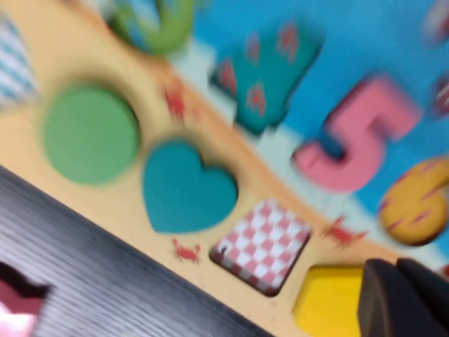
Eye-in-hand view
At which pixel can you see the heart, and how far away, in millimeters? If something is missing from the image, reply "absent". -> <186, 185>, 164 millimeters
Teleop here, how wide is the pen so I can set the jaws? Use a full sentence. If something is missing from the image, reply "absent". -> absent
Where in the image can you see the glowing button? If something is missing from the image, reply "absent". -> absent
